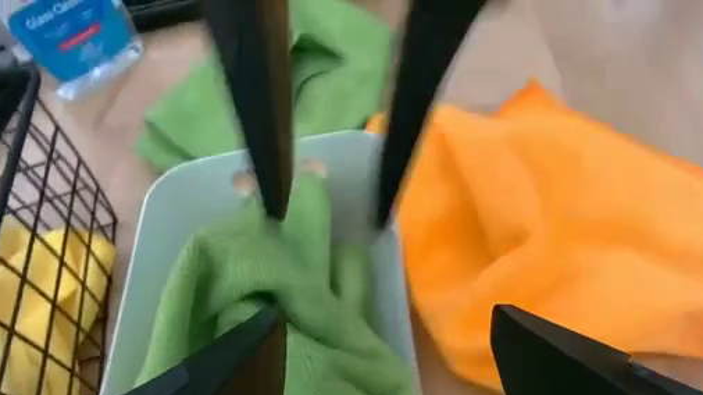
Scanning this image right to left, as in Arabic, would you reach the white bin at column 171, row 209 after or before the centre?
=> After
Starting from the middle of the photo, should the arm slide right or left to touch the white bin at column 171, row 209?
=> Left
